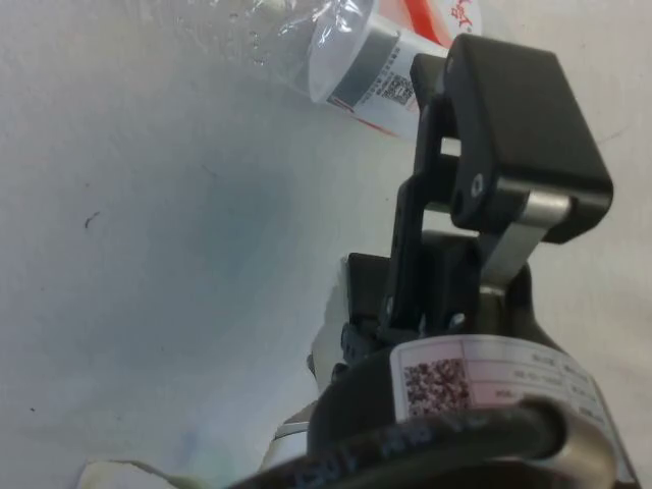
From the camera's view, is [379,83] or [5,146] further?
[5,146]

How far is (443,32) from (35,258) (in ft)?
0.913

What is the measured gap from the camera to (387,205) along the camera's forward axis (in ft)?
1.224

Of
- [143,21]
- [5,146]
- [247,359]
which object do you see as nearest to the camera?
[143,21]

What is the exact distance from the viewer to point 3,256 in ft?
1.241

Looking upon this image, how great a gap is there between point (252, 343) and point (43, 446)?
0.732ft

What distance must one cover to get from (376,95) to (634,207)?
0.225m

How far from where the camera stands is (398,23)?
23.2cm

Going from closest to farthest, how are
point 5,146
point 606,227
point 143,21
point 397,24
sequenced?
point 397,24
point 143,21
point 5,146
point 606,227

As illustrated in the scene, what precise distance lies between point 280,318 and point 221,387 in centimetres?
9.3

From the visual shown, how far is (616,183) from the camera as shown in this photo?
37.6cm

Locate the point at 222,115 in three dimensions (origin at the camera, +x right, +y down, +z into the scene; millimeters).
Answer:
(-55, -73, 322)

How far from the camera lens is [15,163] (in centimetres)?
33.3

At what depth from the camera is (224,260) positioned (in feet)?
1.292

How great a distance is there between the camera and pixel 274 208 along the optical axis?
0.367 meters

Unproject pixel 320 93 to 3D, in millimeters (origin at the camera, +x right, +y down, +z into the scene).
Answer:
(-3, -65, 249)

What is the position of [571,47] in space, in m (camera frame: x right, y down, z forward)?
(0.121, -0.104, 0.312)

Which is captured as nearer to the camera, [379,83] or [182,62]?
[379,83]

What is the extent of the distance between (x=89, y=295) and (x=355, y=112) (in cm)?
24.0

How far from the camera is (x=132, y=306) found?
1.370 feet

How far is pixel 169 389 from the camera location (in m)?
0.487

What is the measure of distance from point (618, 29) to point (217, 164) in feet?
0.709

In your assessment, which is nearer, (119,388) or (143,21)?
(143,21)
